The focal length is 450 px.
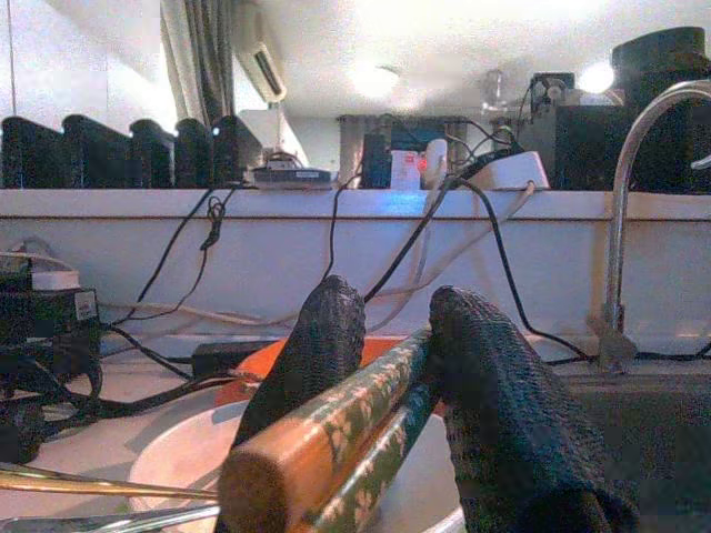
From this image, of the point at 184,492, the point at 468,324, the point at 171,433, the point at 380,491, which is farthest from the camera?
the point at 171,433

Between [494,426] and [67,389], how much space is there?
0.50 meters

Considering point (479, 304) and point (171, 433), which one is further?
point (171, 433)

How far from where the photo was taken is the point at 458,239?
0.59 m

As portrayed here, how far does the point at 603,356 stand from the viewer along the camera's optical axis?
0.56m

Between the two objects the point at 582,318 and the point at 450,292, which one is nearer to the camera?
the point at 450,292

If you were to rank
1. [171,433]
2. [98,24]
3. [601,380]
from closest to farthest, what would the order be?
[171,433] → [601,380] → [98,24]

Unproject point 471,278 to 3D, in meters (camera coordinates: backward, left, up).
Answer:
(-0.594, -0.146, -0.015)

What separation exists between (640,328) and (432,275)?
30.1 centimetres

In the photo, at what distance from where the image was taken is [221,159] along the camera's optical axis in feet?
2.07

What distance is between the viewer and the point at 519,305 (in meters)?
0.54

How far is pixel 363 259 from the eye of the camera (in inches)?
23.12

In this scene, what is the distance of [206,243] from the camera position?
1.758ft

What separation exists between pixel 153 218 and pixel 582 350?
23.40 inches

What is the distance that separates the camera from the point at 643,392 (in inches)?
20.66

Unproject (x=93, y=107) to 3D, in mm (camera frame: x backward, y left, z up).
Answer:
(-924, 555, 333)

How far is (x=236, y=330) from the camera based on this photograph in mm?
598

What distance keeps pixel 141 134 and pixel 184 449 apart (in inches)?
21.55

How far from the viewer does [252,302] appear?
598 millimetres

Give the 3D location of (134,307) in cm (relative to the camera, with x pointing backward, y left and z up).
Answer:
(-60.0, 30.3, -5.4)

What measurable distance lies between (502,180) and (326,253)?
9.57 inches

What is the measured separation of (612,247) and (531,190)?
12.5 cm

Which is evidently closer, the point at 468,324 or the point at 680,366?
the point at 468,324
